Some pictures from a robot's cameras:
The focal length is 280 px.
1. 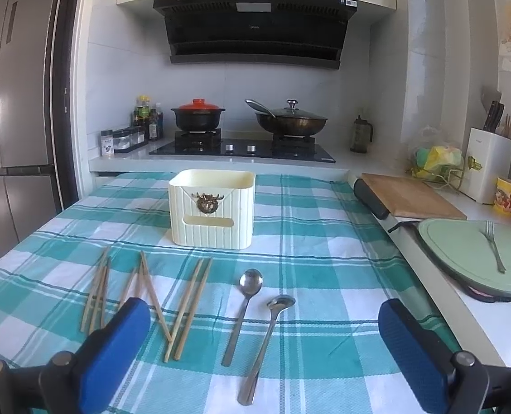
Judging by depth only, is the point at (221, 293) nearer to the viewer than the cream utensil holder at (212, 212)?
yep

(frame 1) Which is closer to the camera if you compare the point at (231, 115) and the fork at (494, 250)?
the fork at (494, 250)

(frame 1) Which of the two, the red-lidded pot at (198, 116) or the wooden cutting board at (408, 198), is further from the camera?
the red-lidded pot

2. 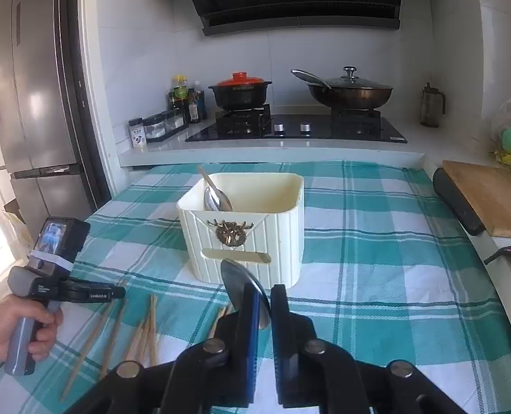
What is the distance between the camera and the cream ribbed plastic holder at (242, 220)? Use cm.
33.2 cm

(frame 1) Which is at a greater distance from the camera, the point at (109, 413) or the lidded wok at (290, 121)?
the lidded wok at (290, 121)

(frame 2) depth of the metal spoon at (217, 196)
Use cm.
44.1 cm

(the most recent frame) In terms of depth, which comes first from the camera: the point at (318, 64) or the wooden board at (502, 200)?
the wooden board at (502, 200)

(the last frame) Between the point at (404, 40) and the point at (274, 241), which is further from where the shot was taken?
the point at (404, 40)

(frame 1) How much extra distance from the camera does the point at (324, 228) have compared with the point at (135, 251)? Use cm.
12.1 cm

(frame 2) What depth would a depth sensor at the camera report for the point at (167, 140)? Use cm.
103.2 cm

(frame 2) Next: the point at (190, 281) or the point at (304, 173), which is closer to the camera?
the point at (190, 281)

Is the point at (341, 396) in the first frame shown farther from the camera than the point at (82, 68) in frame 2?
nope

